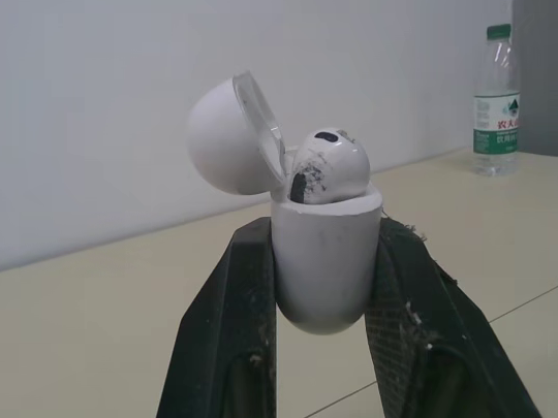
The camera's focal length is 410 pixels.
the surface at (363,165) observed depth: 7.5cm
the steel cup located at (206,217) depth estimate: Not in this picture
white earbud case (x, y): (322,263)
